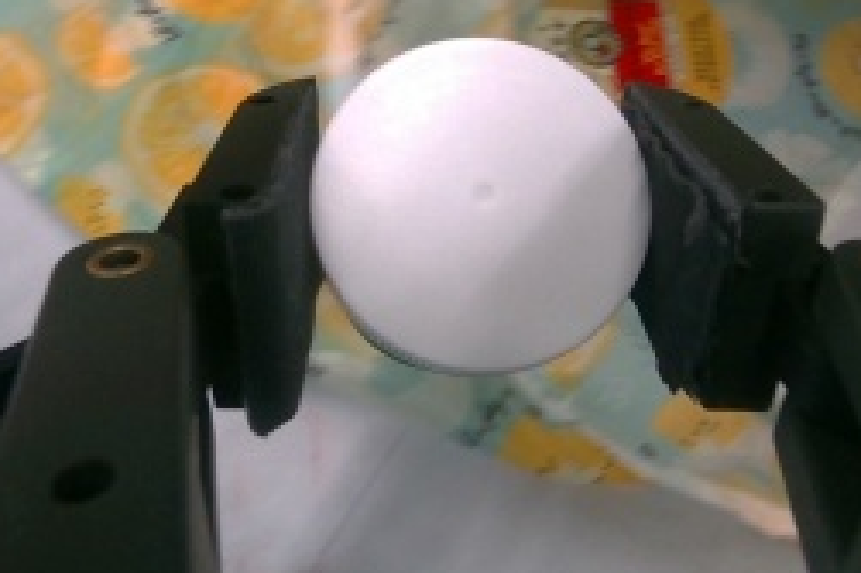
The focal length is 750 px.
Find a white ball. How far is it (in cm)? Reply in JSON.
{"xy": [481, 197], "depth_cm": 7.8}
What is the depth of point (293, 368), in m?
0.08
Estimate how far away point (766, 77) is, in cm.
27.2
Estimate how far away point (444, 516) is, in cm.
21.1
